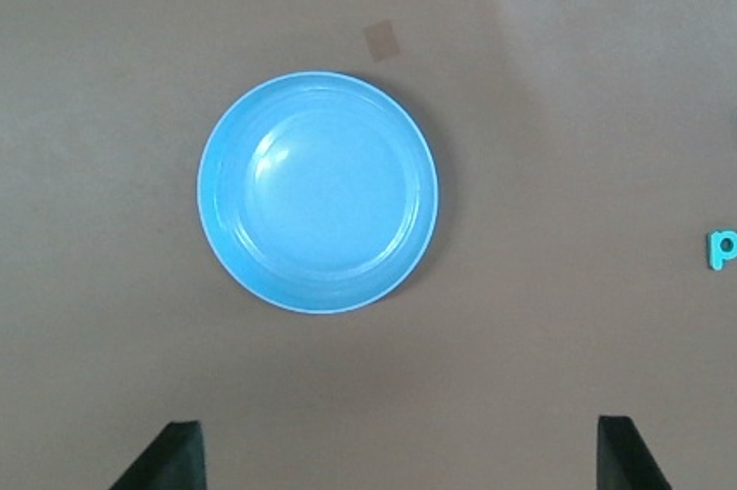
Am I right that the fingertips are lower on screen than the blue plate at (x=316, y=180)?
Yes.
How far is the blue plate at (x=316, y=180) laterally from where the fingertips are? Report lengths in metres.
Left 0.099m.
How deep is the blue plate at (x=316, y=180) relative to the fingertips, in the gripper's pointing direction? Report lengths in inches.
Approx. 15.6in.
